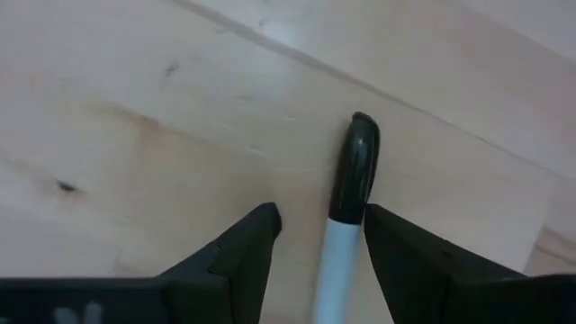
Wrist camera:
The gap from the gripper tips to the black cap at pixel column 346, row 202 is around 19 mm.
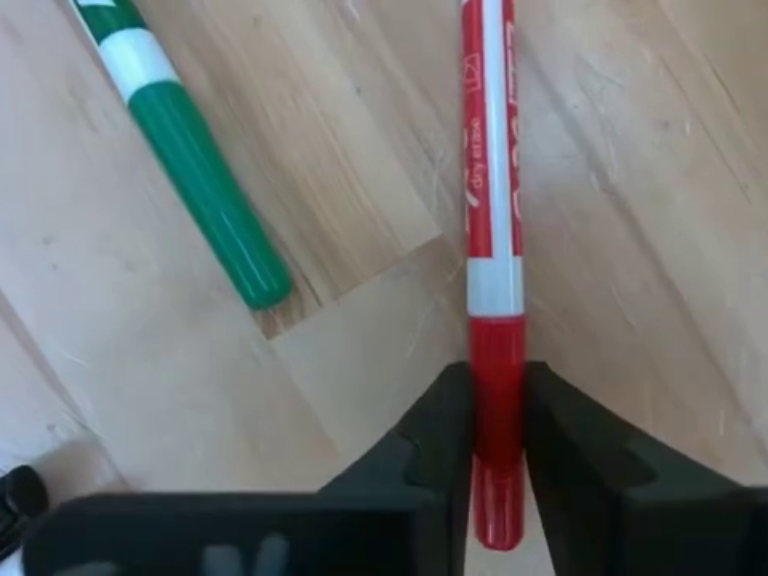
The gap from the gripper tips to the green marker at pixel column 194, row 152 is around 73 mm.
